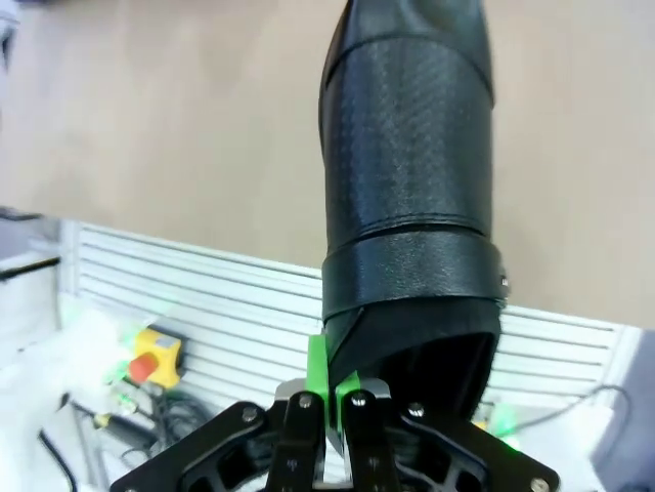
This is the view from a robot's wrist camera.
Work out how far pixel (550, 277) is from the camera's viewpoint.
Options: 21.5 cm | 33.6 cm
33.6 cm
What's the camera's distance to pixel (136, 401)?
Options: 58.5 cm | 90.7 cm | 140.6 cm
58.5 cm
dist pixel (441, 98) to pixel (367, 395)?
Options: 15.3 cm | 9.8 cm | 37.9 cm | 24.1 cm
9.8 cm
Checking: how far is pixel (385, 422) from my camera right now?
Options: 9.5 cm | 5.4 cm | 3.1 cm
9.5 cm
Compute the norm of the vector from pixel (136, 401) to pixel (155, 309).
Options: 9.6 cm | 18.4 cm
18.4 cm
